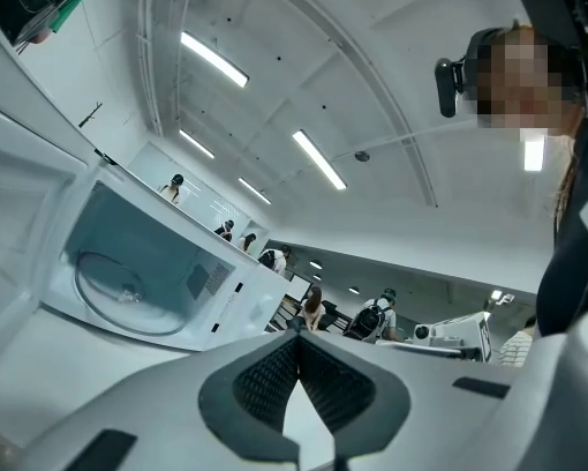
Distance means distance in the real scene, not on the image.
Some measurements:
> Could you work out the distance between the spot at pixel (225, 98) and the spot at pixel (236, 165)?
245 centimeters
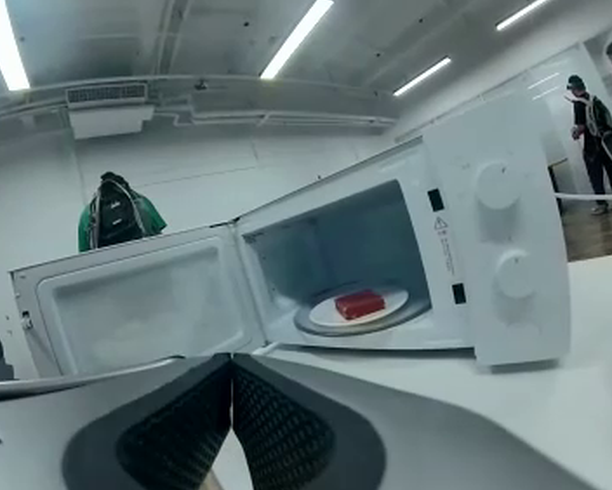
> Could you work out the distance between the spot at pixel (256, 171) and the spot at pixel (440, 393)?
388 centimeters
